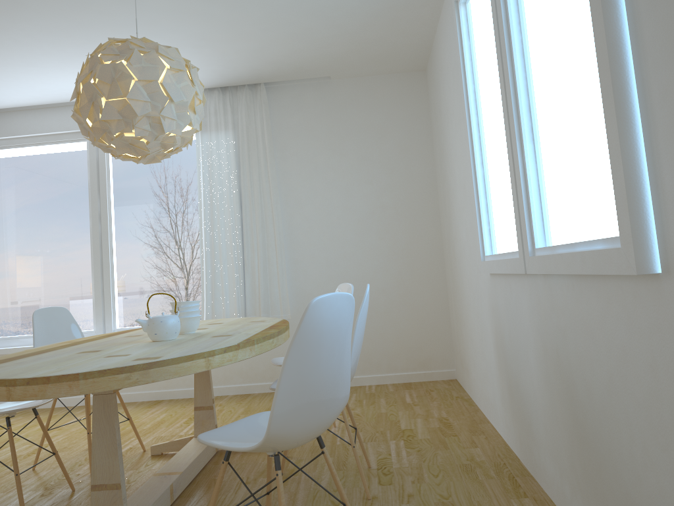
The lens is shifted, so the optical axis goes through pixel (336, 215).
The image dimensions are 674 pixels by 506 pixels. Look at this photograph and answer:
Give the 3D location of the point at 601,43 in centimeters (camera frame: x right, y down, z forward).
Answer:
(62, -41, 138)

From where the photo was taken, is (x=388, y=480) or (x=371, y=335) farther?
(x=371, y=335)

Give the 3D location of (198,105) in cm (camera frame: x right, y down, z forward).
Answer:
(-70, -56, 293)

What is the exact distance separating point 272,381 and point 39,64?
313 cm

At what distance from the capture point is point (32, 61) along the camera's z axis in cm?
432

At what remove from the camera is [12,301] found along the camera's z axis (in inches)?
210

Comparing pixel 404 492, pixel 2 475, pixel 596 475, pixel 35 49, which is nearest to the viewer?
pixel 596 475

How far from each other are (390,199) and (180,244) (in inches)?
76.6

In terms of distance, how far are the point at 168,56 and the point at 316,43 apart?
185 centimetres

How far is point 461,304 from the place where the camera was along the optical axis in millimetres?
4269

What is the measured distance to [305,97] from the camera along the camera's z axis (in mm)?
5251

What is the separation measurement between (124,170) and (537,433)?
168 inches

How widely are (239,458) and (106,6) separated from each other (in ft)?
9.14

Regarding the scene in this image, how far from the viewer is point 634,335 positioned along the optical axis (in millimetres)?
1443

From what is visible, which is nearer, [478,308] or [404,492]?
[404,492]

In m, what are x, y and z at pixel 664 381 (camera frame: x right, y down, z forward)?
(0.74, 0.37, 1.31)

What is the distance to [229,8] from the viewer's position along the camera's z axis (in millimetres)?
3733

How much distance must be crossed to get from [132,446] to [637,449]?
10.1 ft

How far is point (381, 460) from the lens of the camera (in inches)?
117

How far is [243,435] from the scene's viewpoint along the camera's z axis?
1919 millimetres

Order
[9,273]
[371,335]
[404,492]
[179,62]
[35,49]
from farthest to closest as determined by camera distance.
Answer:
[9,273]
[371,335]
[35,49]
[179,62]
[404,492]

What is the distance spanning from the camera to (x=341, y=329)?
1.83 metres

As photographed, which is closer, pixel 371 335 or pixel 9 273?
pixel 371 335
